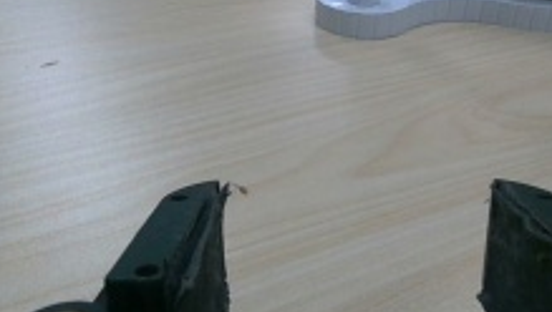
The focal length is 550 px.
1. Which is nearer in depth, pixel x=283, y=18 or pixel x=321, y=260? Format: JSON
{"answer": "pixel x=321, y=260"}
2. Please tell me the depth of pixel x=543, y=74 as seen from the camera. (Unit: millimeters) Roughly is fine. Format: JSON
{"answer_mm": 283}
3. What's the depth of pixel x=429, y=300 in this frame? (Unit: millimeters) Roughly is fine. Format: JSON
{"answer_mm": 159}
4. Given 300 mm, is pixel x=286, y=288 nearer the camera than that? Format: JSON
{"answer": true}
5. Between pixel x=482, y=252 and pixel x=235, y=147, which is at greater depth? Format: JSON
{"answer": "pixel x=235, y=147"}
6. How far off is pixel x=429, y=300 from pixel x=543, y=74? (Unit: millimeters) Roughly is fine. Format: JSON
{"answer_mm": 179}
